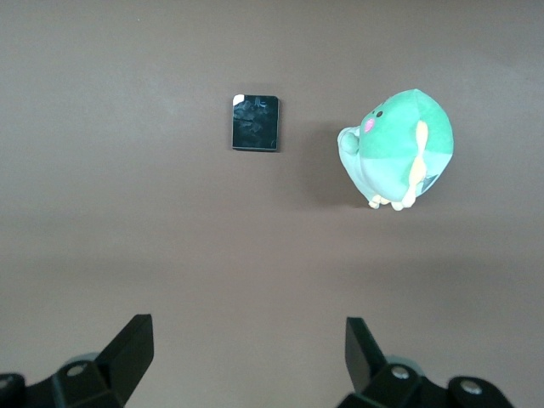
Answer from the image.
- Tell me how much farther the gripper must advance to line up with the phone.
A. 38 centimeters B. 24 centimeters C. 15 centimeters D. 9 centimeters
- A.
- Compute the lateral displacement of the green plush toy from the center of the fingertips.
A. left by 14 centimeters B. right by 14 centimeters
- B.
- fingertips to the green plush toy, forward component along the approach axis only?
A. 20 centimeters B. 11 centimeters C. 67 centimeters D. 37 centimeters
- A.
